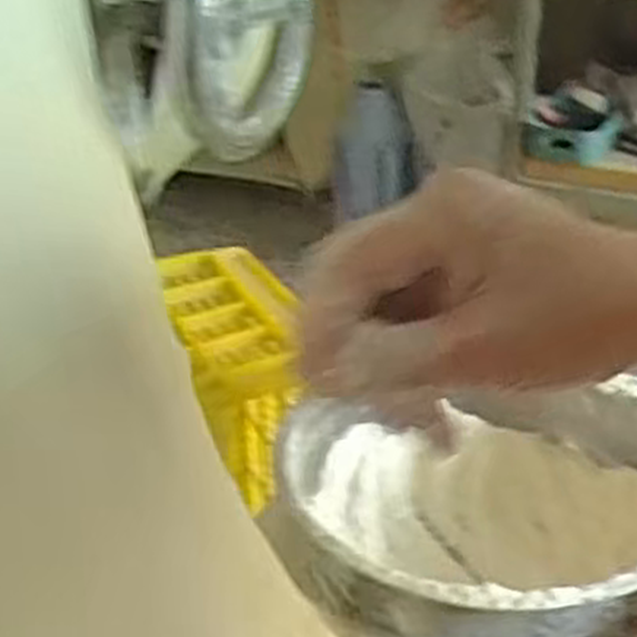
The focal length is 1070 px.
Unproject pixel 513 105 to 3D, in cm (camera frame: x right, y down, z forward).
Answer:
(35.4, -38.6, 193.3)

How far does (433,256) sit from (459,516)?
372 mm

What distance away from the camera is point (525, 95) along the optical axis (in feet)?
6.358

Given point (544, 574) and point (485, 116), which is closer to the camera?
point (544, 574)

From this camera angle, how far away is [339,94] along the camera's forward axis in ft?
7.053

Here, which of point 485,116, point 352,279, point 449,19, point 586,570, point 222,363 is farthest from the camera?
point 449,19

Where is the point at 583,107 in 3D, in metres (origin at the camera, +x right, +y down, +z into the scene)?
(0.492, -0.391, 1.968)

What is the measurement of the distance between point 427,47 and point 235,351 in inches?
54.21

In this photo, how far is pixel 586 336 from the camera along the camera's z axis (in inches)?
12.98

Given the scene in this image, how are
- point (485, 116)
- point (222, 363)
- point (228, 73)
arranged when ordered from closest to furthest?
point (228, 73), point (222, 363), point (485, 116)

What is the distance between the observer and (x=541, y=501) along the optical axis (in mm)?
670

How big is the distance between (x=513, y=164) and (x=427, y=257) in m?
1.712

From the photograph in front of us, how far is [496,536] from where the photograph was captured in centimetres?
65.9

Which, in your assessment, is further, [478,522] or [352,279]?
[478,522]

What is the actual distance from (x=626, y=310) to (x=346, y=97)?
1.882m

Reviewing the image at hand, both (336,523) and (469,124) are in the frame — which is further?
(469,124)

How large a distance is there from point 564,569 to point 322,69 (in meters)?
1.614

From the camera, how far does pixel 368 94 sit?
2173mm

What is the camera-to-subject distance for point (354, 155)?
220.9 centimetres

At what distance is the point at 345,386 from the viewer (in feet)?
1.103

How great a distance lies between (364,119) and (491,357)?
74.69 inches

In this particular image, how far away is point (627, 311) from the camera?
33.2 cm

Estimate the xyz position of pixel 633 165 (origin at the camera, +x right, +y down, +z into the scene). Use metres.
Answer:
(0.532, -0.258, 1.789)
